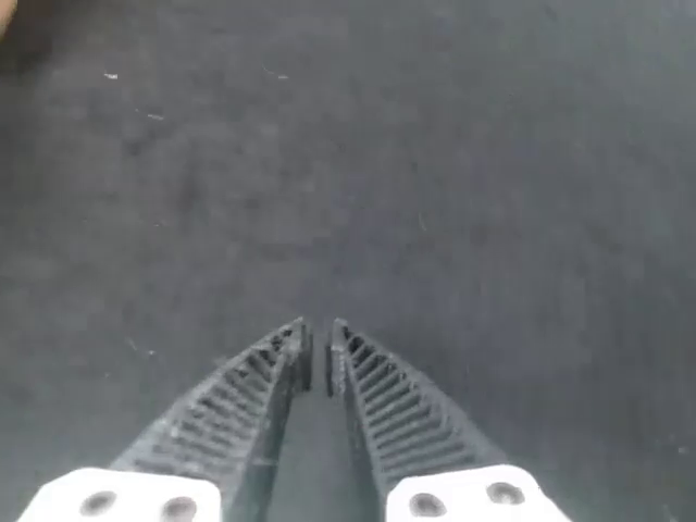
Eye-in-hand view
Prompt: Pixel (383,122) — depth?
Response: approximately 199 mm

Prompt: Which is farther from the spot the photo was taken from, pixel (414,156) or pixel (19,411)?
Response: pixel (414,156)

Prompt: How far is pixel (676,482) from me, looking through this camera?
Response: approximately 162 mm

